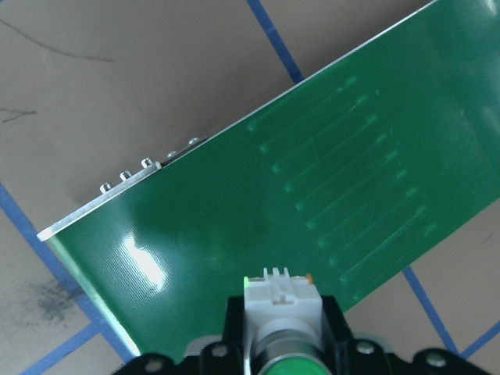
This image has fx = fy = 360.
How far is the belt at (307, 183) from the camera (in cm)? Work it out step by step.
Real span: about 14.9 cm
Edge pixels: (263, 107), (370, 291)
Span in pixels = sqrt((370 - 263)^2 + (291 - 107)^2) = 213 px
Depth = focal length * real span / span in pixels = 360 * 14.9 / 213 = 25.2 cm
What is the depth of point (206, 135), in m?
0.295
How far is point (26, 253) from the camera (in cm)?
27.2
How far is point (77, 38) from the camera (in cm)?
27.1
